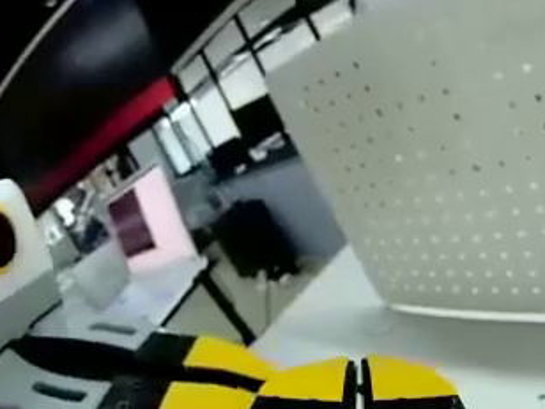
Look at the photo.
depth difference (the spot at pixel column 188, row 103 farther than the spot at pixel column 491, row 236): 516 centimeters
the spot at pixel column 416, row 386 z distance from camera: 8 centimeters
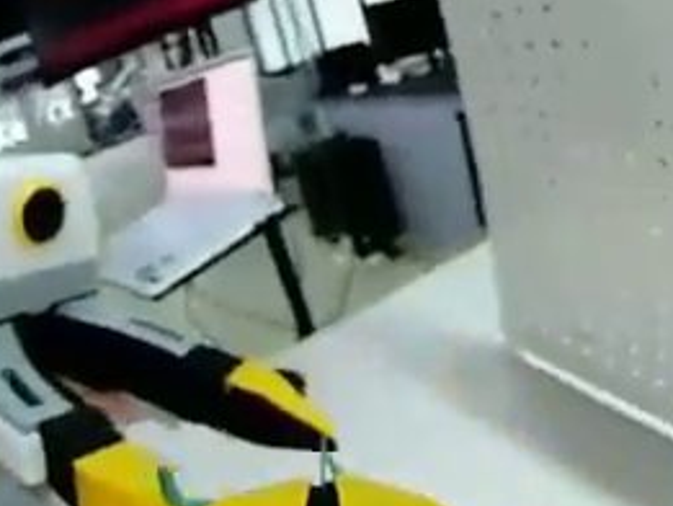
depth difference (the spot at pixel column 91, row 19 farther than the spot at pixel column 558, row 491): 40 centimeters
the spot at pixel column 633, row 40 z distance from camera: 28 centimeters
